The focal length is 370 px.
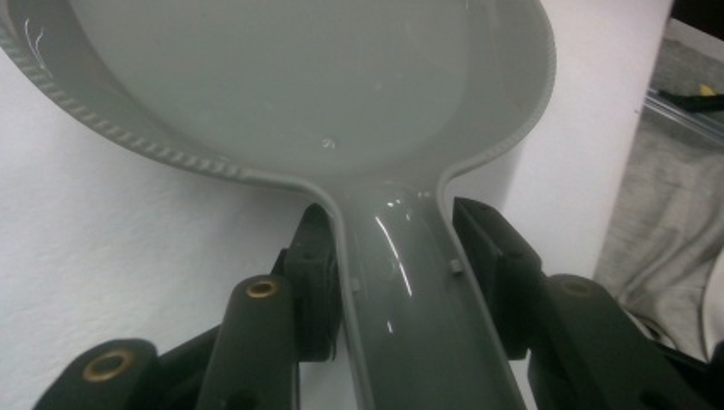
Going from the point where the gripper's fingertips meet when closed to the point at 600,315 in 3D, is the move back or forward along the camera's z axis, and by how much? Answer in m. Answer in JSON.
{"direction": "back", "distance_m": 0.051}

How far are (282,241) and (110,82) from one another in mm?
72

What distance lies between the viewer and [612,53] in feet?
0.681

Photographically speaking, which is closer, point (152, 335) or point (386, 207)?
point (386, 207)

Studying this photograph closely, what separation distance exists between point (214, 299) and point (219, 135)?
5.4 cm

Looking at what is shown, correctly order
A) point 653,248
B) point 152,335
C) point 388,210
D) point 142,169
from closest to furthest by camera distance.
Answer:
point 388,210
point 152,335
point 142,169
point 653,248

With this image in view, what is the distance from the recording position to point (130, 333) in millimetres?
114

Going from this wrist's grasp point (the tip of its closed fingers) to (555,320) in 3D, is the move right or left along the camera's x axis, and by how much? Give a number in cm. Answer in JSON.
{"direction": "right", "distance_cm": 2.2}

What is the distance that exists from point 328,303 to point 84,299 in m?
0.091

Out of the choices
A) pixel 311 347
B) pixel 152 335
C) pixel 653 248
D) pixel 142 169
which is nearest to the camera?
pixel 311 347

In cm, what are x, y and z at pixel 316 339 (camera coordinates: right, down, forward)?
(-0.9, 2.7, 7.4)

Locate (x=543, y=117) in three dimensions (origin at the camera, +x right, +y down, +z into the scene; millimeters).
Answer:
(90, -43, 180)

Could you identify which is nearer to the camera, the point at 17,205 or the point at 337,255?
the point at 337,255

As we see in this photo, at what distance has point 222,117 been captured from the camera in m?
0.114

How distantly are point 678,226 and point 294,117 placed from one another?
1.139 feet

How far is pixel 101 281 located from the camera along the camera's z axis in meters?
0.119

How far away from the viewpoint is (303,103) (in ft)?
0.412

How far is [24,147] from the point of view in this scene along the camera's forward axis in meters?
0.133

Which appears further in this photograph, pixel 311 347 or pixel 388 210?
pixel 388 210

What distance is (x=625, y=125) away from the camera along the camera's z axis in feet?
0.612

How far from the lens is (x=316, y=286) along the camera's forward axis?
74 millimetres

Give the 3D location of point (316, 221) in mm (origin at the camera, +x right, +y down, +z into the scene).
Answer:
(-11, 4, 91)

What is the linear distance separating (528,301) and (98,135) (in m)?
0.156

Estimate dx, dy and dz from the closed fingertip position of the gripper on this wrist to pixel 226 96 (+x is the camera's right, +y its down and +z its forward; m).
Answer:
(-0.054, -0.041, 0.006)

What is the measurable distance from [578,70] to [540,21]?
63 mm

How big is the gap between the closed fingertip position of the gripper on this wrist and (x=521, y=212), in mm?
71

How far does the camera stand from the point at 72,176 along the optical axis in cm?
13.2
